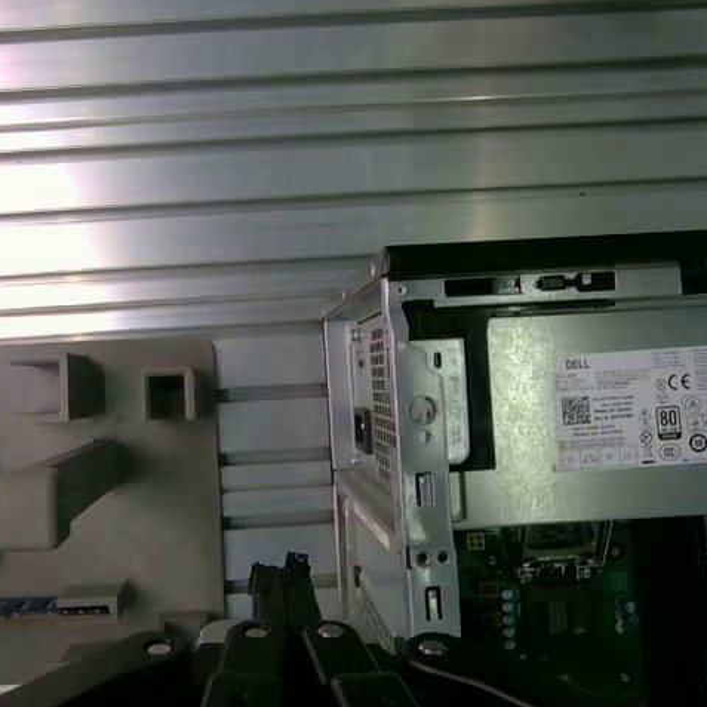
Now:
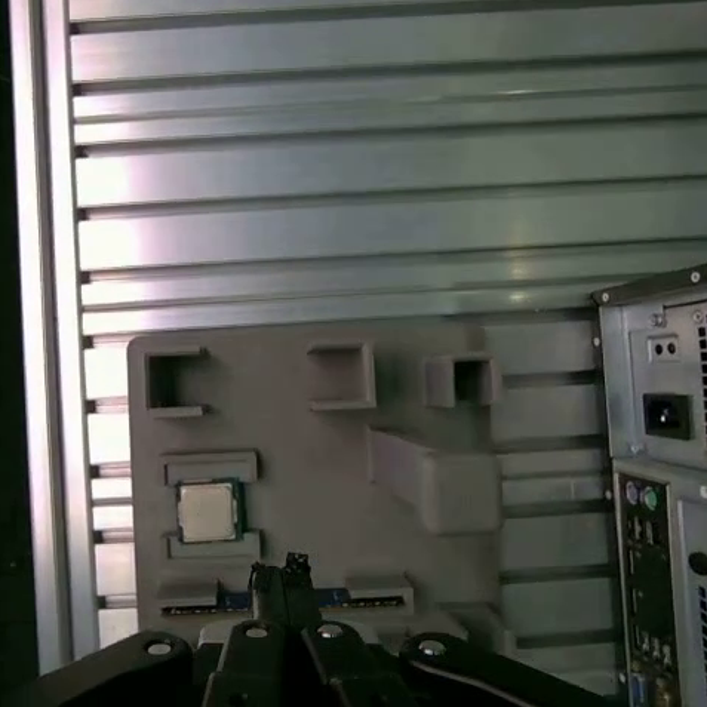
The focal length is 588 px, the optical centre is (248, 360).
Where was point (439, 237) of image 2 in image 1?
[172, 252]
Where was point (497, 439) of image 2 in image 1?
[227, 451]
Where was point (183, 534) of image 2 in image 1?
out of view
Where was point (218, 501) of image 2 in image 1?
out of view
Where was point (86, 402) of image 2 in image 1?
out of view
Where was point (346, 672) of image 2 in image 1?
on the gripper
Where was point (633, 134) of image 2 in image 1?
[367, 149]
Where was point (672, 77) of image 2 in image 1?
[405, 95]
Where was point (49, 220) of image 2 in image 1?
out of view
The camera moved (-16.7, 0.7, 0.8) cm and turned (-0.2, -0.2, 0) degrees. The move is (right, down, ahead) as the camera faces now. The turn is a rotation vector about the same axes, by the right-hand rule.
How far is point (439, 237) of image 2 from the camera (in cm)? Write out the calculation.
Match in image 1: (172, 252)
Lens distortion: small
Corrected for the turn = (172, 252) rotated by (0.2, 0.2, 0) degrees = (174, 250)
Parallax in x = 174 − 439 = -265 px
Pixels from centre = 174 − 248 = -74 px
Depth = (focal length × move right − pixels from centre × move ahead) ÷ parallax = (588 × (-16.7) − (-74) × 0.8) ÷ (-265) = (-9819.6 − (-59.2)) ÷ (-265) = -9760.4 ÷ (-265) = 36.8 cm
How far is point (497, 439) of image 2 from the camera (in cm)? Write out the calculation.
Match in image 1: (227, 451)
Lens distortion: small
Corrected for the turn = (227, 451) rotated by (0.2, 0.2, 0) degrees = (229, 449)
Parallax in x = 229 − 497 = -268 px
Pixels from centre = 229 − 248 = -19 px
Depth = (focal length × move right − pixels from centre × move ahead) ÷ parallax = (588 × (-16.7) − (-19) × 0.8) ÷ (-268) = (-9819.6 − (-15.2)) ÷ (-268) = -9804.4 ÷ (-268) = 36.6 cm
